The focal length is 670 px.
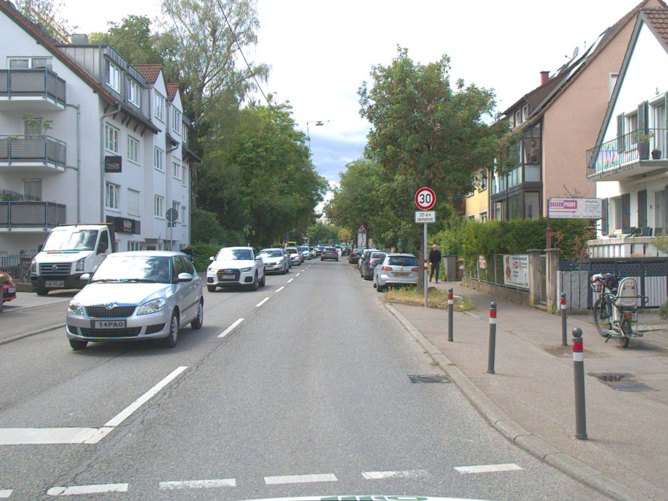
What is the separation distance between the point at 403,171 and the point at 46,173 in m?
16.8

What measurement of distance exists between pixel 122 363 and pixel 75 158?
23408 millimetres

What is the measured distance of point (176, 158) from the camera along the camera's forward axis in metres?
43.0

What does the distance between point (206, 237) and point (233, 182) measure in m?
5.75

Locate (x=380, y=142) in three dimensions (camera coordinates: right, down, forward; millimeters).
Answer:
(1406, -3118, 20404)

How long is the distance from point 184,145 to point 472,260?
25161 mm

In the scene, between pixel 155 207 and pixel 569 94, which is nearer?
pixel 569 94

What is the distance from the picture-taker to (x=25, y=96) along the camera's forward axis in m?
28.4

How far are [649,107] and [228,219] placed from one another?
1518 inches

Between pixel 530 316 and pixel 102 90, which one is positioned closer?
pixel 530 316

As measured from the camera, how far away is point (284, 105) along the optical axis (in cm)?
6309

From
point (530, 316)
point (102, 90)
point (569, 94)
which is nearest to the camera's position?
point (530, 316)

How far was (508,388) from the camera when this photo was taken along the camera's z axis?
7.56m

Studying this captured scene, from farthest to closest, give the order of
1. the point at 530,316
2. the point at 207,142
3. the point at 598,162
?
the point at 207,142
the point at 598,162
the point at 530,316

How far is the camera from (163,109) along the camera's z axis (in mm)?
39921

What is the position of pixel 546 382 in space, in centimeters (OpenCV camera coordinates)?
(254, 151, 805)

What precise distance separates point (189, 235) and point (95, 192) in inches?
725

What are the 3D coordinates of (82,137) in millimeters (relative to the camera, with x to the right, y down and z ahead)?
(-11335, -4838, 30385)

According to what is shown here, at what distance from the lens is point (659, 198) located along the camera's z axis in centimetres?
2233

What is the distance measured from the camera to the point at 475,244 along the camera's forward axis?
2552 centimetres

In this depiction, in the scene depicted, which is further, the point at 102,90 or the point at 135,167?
the point at 135,167

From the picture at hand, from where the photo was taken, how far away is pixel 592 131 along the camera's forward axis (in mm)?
32330

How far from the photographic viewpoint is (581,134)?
31.8 m
